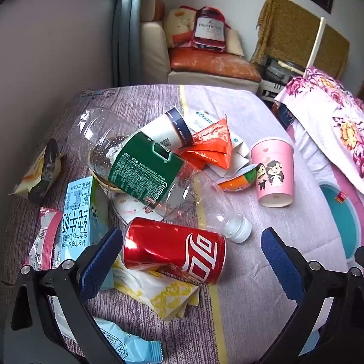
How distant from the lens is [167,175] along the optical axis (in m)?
0.151

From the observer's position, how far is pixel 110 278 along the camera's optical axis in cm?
15.1

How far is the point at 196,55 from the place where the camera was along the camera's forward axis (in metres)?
0.951

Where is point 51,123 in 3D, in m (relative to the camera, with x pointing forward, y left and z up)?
(0.317, 0.325, 0.142)

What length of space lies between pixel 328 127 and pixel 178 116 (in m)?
0.592

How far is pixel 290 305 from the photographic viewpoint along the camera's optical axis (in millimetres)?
144

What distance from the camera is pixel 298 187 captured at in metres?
0.260

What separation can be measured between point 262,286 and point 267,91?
157.5 centimetres

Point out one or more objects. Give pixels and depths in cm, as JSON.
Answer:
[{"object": "desk", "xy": [266, 279], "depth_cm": 16.8}, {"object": "red cola can", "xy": [174, 250], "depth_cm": 13.7}]

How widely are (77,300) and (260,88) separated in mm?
1633

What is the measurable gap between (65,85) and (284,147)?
0.688 meters

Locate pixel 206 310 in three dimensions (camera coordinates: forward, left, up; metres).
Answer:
(0.149, -0.025, -0.141)

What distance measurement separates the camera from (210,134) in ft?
0.769

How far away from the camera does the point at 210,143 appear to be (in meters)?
0.229

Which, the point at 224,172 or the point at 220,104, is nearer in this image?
the point at 224,172

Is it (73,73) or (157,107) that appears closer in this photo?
(157,107)

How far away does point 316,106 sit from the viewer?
483 millimetres
